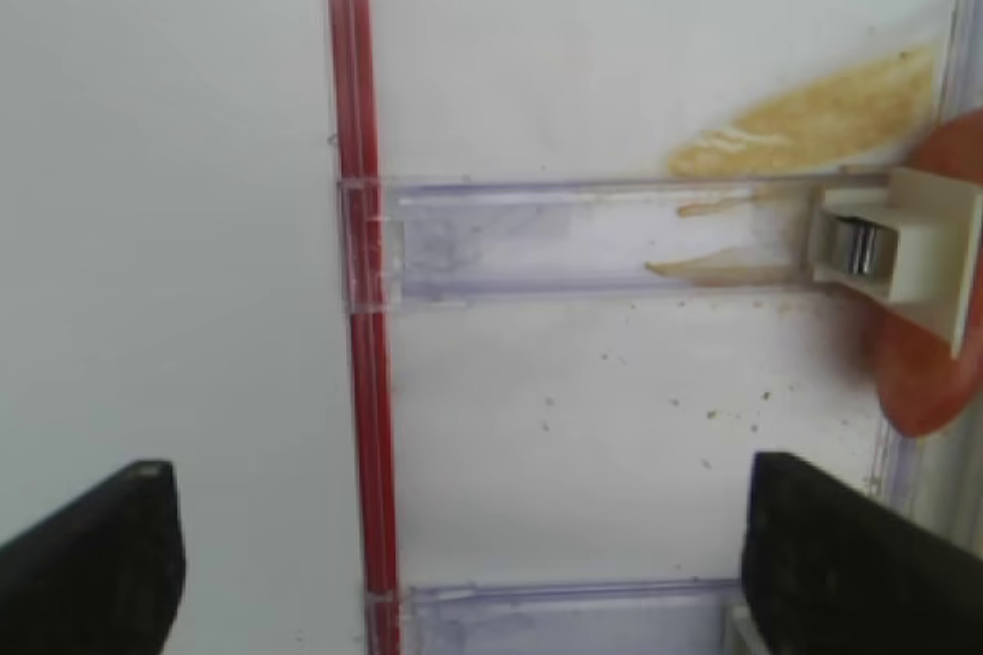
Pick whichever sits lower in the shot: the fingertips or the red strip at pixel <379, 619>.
The red strip at pixel <379, 619>.
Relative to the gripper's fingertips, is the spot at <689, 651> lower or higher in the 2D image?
Lower.
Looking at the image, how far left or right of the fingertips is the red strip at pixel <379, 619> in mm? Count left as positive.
+27
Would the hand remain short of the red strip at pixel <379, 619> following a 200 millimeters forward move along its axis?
No.
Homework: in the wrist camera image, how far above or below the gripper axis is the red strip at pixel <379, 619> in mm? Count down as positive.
+122
